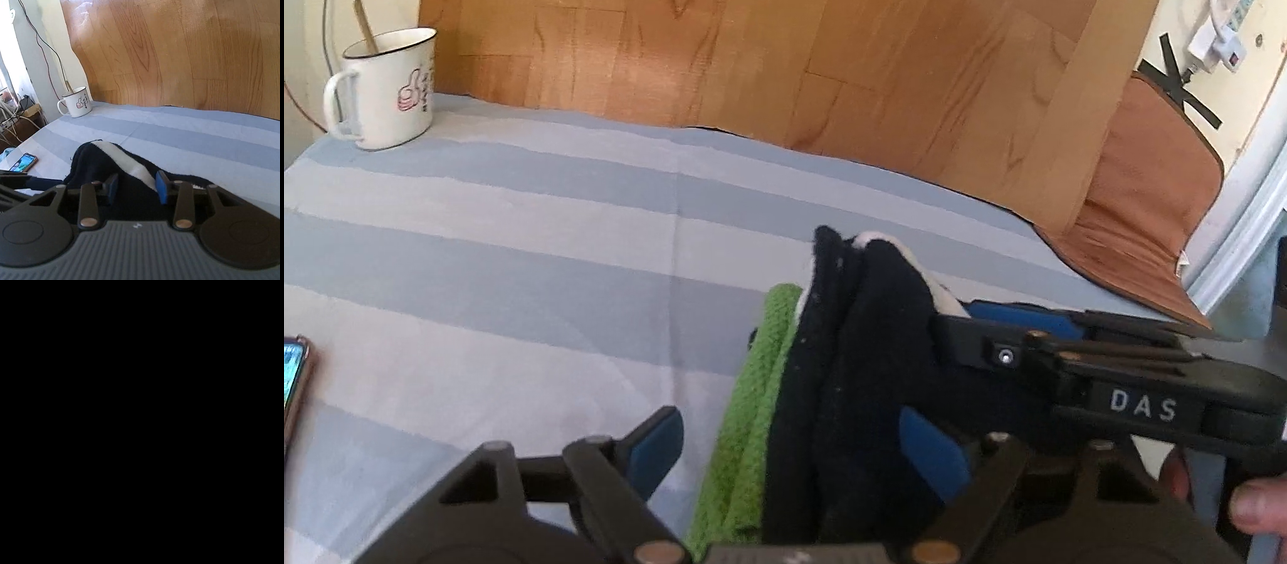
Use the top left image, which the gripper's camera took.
Prompt: What depth would a depth sensor at the camera report for the white enamel mug @ (77, 104)?
Response: 50.1 centimeters

Prompt: Estimate depth: the phone @ (23, 162).
Response: 33.3 centimeters

Prompt: I'd like to know the distance between the surface at (162, 106) and the phone @ (23, 162).
Response: 42.1 centimeters

Prompt: What's the camera's distance to the surface at (144, 274)?
Response: 3.3 centimeters

Prompt: What distance is the surface at (162, 106) from the camera at?
Response: 46.4 centimeters

